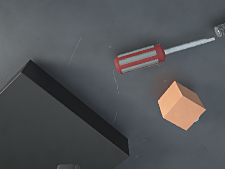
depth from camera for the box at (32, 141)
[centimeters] That's 31.8 cm.
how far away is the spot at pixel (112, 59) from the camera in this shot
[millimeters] 305 mm.
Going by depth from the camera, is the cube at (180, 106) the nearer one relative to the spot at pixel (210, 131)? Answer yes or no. Yes.
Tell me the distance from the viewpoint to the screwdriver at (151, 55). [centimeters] It's 28.0 cm away.
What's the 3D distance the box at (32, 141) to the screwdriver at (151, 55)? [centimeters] I get 18.1 cm.
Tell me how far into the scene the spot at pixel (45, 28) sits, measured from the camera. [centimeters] About 28.5 cm from the camera.
